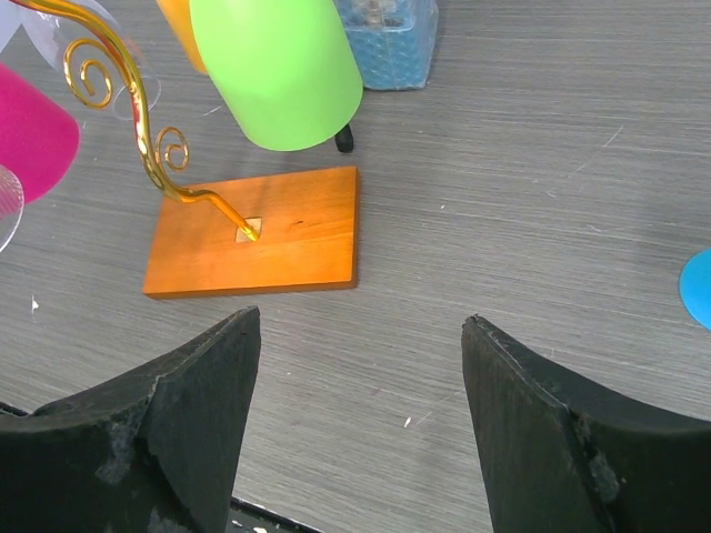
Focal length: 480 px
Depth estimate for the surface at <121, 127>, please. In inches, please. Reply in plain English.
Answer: In camera coordinates, the surface at <121, 127> has a depth of 23.8 inches.
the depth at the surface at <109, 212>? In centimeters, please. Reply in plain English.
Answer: The camera sees the surface at <109, 212> at a depth of 55.1 centimeters.
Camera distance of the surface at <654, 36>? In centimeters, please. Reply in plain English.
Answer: The estimated depth of the surface at <654, 36> from the camera is 46.1 centimeters.
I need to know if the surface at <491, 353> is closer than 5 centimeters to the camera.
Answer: No
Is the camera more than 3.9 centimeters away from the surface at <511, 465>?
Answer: Yes
